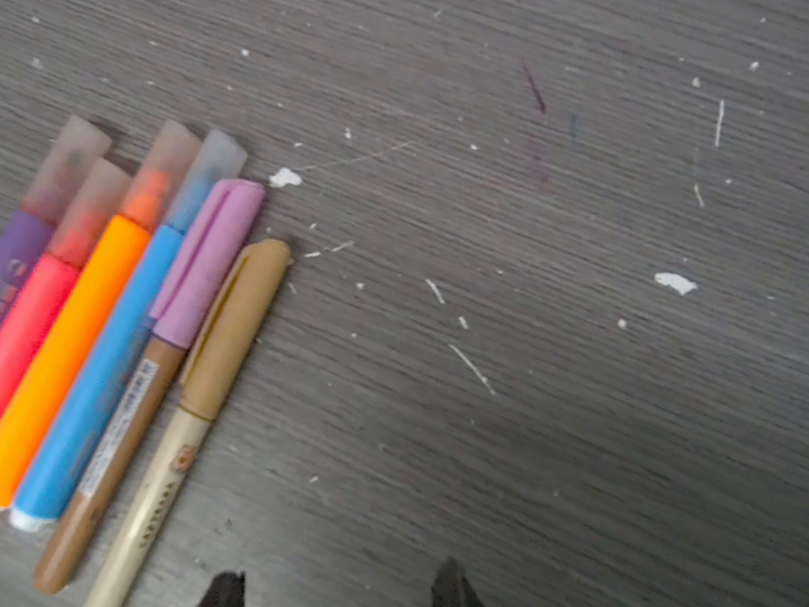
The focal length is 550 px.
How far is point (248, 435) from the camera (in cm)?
18.3
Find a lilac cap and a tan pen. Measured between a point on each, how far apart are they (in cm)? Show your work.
Lilac cap: at (220, 231), depth ~ 18.3 cm
Tan pen: at (248, 293), depth ~ 18.0 cm
Offset across the image ~ 2.1 cm
Depth offset = 18.3 - 18.0 = 0.3 cm
Total distance = sqrt(offset across the image**2 + depth offset**2) = sqrt(2.1**2 + 0.3**2) = 2.1 cm
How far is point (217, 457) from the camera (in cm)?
18.2
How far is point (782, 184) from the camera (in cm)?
18.9
